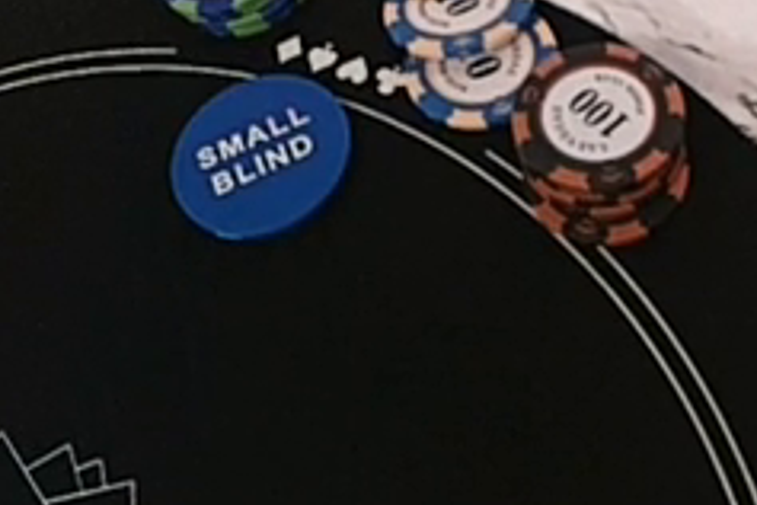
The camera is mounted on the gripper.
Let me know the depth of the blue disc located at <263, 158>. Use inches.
The blue disc located at <263, 158> appears at a camera distance of 10.9 in.

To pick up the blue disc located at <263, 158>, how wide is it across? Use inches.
Width-wise, the blue disc located at <263, 158> comes in at 1.9 in.

